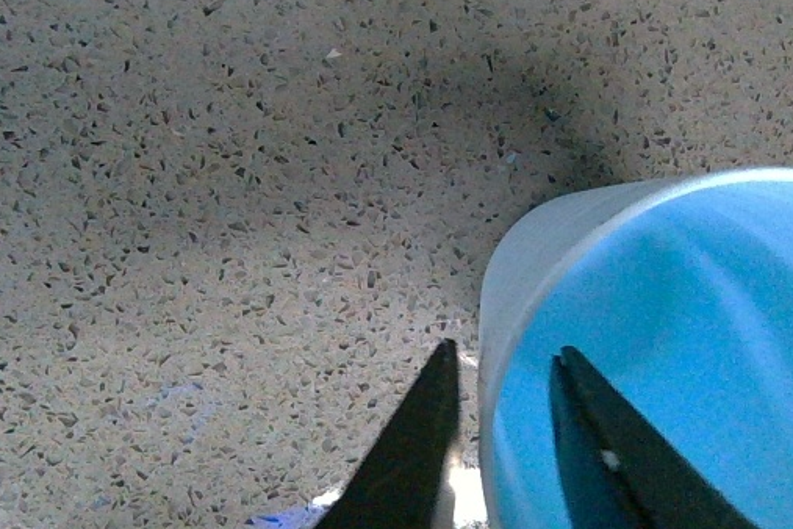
Does the extended centerline of the gripper come within 3 centimeters of the cup @ (x=732, y=367)?

No.

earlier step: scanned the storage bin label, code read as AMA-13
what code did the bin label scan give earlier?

the bin label code was AMA-13.

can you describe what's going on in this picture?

a cup with a bright blue inside and a paler outside takes up the right side of the view, on a speckled grey-beige surface. two dark gripper fingers reach up from the bottom, one on either side of the cup's left wall. there are some faint blue marks on the surface toward the lower left.

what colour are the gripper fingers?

they're black or very dark grey.

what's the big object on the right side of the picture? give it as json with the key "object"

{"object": "cup"}

